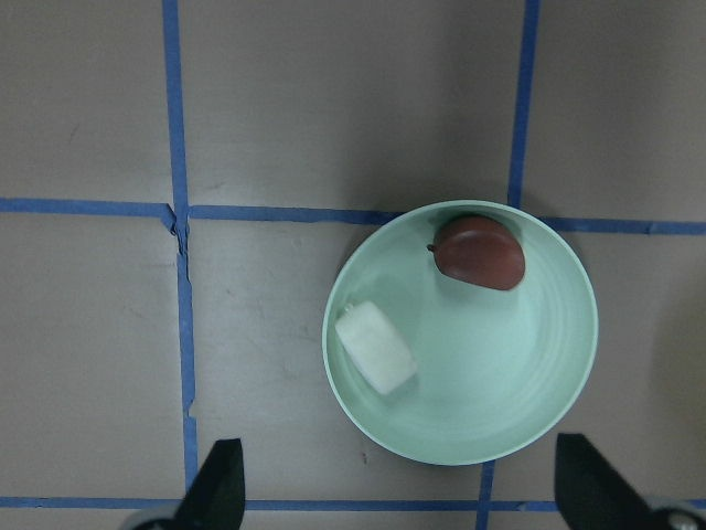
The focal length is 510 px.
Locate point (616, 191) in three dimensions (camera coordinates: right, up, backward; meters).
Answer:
(0.173, 0.050, -0.340)

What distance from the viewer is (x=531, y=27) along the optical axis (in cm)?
31.4

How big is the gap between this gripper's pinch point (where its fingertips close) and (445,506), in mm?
274

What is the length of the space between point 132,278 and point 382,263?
0.166 metres

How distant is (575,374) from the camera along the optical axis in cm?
36.4

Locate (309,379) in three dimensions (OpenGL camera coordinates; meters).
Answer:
(-0.033, -0.080, -0.364)

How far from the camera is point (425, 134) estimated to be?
0.326 metres

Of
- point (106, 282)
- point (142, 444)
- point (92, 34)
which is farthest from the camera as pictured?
point (142, 444)

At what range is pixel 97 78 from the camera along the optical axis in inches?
12.24

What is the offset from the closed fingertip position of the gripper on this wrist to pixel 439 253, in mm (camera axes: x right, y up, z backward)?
(41, 66, -166)

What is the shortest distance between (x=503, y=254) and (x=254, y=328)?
173 millimetres

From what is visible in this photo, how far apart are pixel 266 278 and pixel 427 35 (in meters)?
0.185

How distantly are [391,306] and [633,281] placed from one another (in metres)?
0.171

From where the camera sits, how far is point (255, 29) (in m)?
0.308

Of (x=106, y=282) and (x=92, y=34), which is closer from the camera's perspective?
(x=92, y=34)

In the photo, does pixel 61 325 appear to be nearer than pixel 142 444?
Yes

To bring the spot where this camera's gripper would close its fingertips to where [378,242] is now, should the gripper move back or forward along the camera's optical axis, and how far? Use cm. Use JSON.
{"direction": "forward", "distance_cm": 17.1}

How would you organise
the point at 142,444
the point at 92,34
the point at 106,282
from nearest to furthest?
the point at 92,34 → the point at 106,282 → the point at 142,444

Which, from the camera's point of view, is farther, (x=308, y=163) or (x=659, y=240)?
(x=659, y=240)

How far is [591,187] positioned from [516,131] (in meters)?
0.064

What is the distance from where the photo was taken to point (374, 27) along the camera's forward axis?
1.016 ft

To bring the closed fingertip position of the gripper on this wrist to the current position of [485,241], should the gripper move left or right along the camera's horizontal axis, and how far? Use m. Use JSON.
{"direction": "right", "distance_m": 0.066}

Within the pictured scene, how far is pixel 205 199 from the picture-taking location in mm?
330

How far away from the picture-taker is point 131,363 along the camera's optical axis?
355 millimetres

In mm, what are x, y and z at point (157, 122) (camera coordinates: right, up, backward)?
(-124, 90, -318)

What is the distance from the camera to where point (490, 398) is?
370mm

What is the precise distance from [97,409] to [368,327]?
0.202 meters
